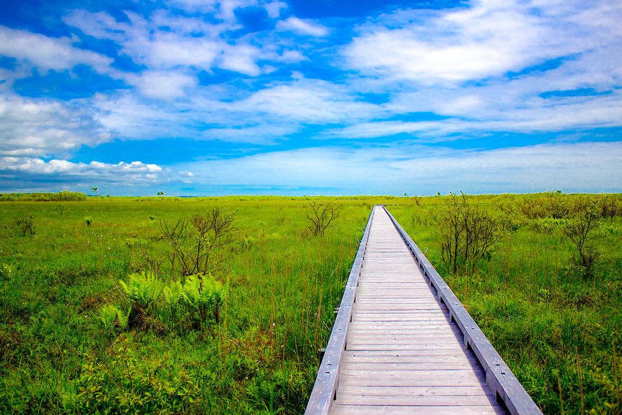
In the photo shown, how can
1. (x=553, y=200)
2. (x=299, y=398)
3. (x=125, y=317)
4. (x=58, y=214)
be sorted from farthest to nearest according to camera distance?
(x=58, y=214), (x=553, y=200), (x=125, y=317), (x=299, y=398)

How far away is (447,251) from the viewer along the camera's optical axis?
339 inches

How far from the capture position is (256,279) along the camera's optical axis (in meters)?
6.65

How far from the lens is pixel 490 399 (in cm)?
267

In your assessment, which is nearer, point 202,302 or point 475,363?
point 475,363

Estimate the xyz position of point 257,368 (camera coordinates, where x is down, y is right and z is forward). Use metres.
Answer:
(1.90, -0.64, 3.65)

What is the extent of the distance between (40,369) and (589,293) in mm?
8948

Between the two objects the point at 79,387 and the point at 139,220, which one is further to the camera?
the point at 139,220

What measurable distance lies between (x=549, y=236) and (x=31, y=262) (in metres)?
15.8

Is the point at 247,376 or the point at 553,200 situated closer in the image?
the point at 247,376

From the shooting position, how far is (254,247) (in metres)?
9.72

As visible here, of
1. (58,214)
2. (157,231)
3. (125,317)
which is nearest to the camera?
(125,317)

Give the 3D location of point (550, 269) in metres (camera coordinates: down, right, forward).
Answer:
(1.46, 5.60, 7.21)

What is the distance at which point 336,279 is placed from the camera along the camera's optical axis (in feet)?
21.2

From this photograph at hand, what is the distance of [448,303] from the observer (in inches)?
172

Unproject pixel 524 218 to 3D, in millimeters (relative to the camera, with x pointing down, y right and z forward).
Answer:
(514, 10386, 14977)

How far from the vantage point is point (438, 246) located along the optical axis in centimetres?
1030

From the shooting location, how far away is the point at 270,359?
379cm

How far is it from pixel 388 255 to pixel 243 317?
5003 mm

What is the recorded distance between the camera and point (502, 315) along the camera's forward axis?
16.6 feet

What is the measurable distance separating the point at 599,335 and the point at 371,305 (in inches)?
126

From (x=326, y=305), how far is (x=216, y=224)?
634 centimetres

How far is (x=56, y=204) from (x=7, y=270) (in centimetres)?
3071
